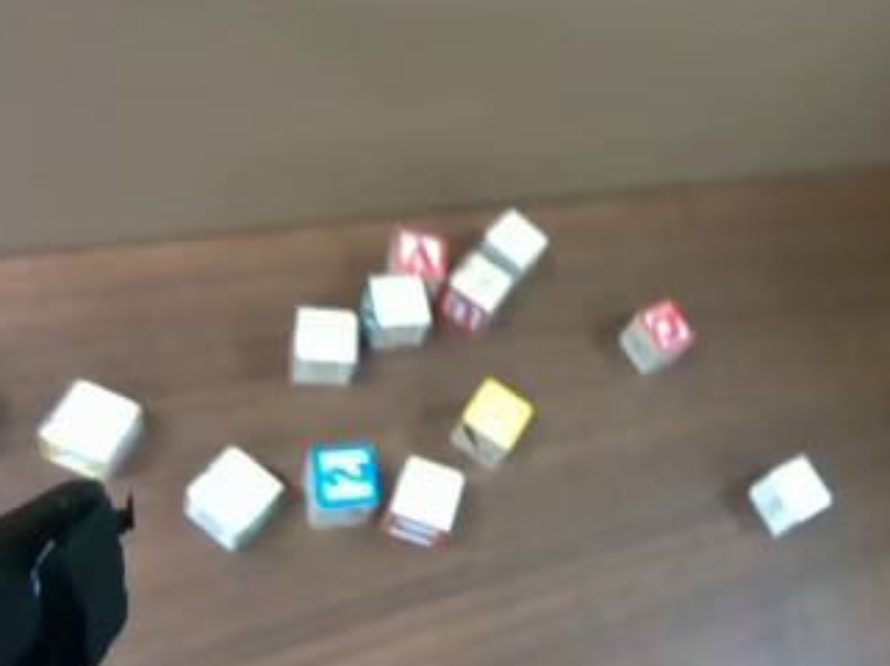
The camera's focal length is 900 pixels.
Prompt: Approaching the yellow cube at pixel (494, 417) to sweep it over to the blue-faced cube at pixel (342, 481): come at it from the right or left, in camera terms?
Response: right

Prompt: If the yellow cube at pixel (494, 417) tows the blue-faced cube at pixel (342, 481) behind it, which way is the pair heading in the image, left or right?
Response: right

